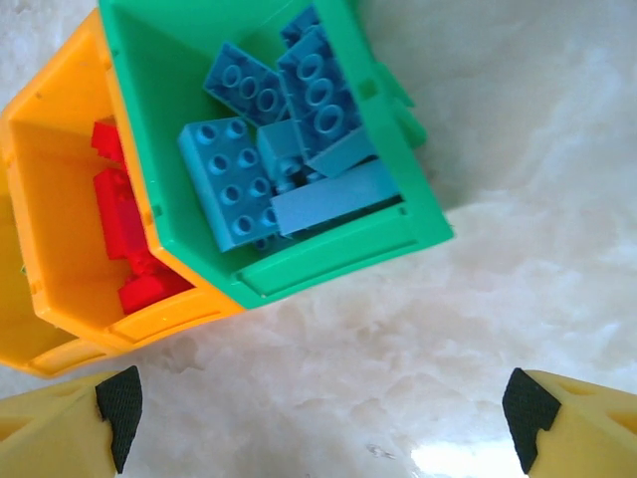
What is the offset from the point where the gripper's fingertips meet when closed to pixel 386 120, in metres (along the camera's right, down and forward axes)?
(0.022, -0.076, 0.038)

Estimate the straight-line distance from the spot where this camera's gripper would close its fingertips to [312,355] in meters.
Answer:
0.150

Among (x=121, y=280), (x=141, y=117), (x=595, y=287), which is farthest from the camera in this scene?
(x=121, y=280)

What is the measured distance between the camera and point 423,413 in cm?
20.7

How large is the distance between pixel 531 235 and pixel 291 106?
0.413 feet

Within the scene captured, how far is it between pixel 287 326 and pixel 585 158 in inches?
7.14

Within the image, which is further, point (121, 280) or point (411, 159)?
point (121, 280)

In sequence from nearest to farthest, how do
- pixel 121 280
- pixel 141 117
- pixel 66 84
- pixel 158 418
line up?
1. pixel 141 117
2. pixel 66 84
3. pixel 121 280
4. pixel 158 418

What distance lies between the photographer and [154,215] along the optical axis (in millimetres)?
185

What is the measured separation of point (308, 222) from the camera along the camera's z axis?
0.593 ft

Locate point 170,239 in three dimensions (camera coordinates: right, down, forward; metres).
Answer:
(-0.069, -0.002, 0.181)

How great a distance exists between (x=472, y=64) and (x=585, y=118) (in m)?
0.057

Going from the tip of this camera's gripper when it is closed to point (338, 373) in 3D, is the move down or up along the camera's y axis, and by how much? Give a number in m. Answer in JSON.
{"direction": "down", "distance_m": 0.042}

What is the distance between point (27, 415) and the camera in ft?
0.227

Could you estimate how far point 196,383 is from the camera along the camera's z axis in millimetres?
290

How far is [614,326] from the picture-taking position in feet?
0.543

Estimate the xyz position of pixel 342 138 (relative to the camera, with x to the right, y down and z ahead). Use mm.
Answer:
(10, -42, 156)

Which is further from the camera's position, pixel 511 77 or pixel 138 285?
pixel 138 285

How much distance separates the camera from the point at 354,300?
0.225 meters

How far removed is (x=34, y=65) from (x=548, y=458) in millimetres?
507

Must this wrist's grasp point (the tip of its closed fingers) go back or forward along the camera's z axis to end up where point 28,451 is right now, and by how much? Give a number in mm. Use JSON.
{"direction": "back", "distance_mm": 31}

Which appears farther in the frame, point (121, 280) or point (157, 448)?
point (157, 448)

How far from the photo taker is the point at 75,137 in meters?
0.285

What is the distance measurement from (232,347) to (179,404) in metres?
0.076

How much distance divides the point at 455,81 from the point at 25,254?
279 mm

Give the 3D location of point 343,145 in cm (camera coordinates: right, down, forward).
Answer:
(1.0, -3.9, 15.9)

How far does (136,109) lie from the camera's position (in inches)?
7.51
